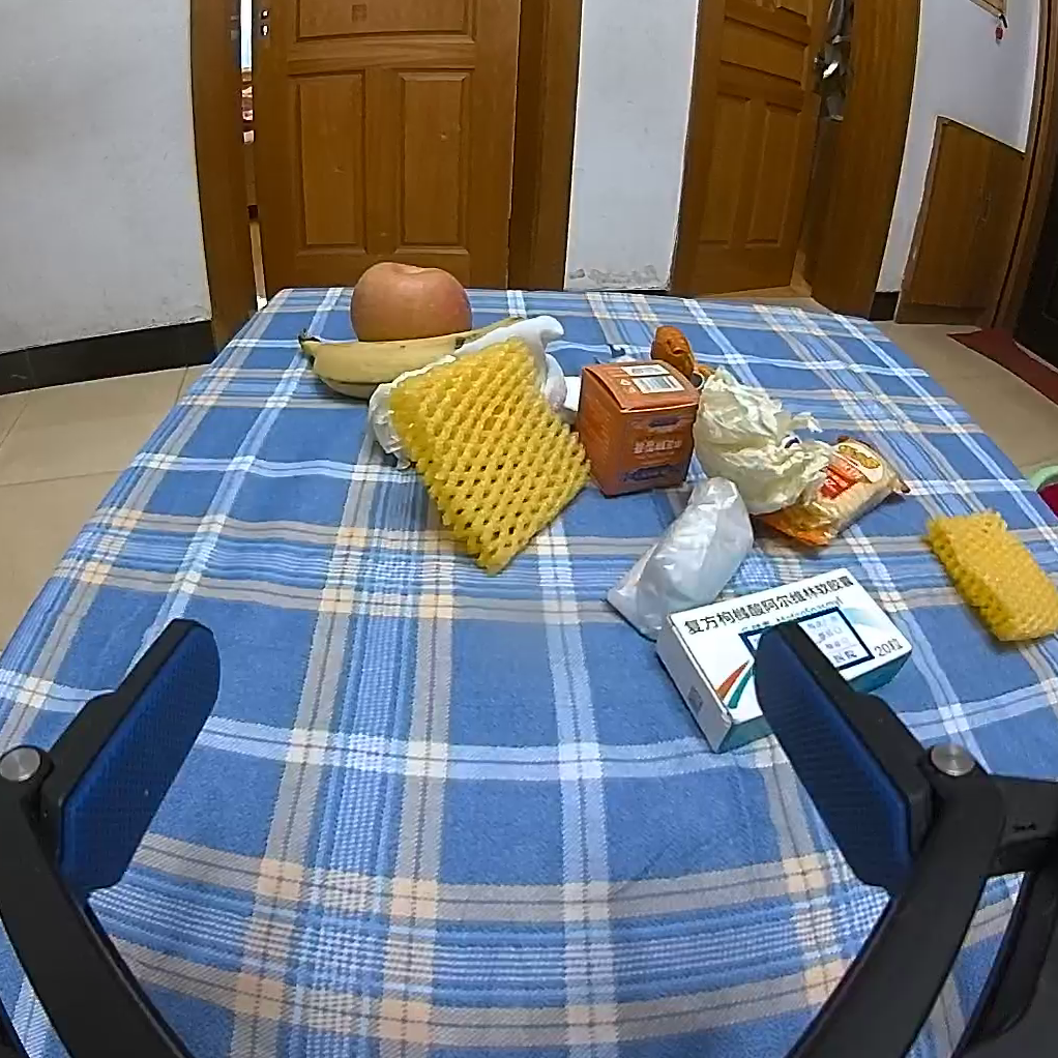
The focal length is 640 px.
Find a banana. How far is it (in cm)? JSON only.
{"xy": [352, 368], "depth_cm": 35.0}
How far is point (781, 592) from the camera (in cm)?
21.7
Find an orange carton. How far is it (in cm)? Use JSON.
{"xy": [634, 423], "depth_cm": 27.4}
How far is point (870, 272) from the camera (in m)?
2.08
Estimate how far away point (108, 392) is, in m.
1.50
